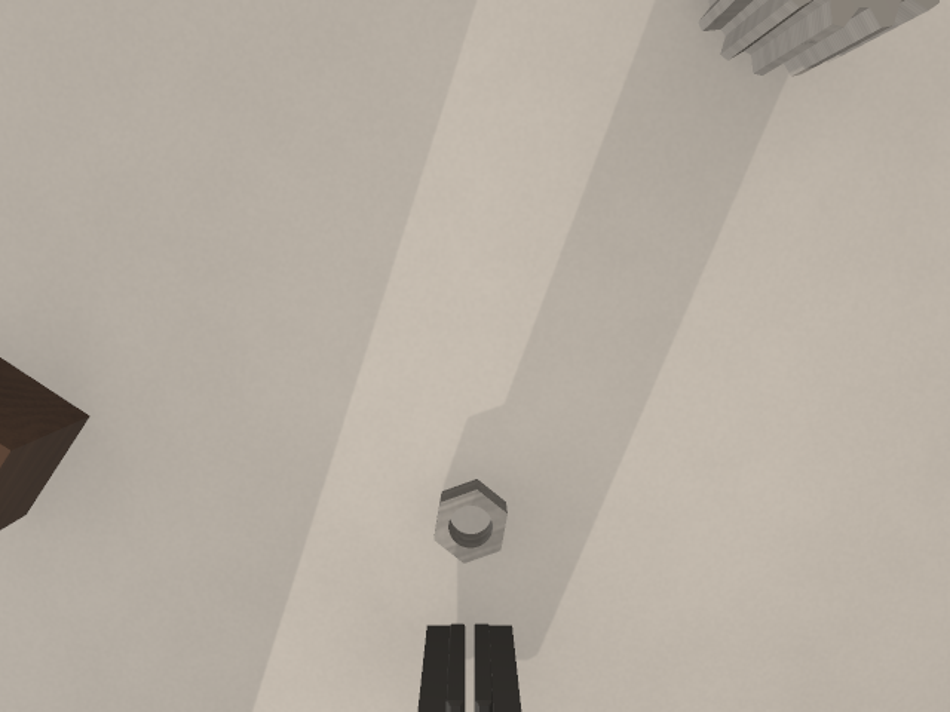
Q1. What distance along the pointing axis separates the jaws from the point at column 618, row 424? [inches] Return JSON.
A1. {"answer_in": 0.2}

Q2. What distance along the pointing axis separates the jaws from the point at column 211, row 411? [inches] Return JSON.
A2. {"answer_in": 0.2}

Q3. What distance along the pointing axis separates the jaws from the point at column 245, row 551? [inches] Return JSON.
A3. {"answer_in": 0.2}

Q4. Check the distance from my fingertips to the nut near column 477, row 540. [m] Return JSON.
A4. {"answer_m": 0.021}

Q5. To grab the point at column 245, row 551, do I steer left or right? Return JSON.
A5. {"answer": "left"}

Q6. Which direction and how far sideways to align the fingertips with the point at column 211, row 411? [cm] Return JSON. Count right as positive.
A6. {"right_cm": -3.7}

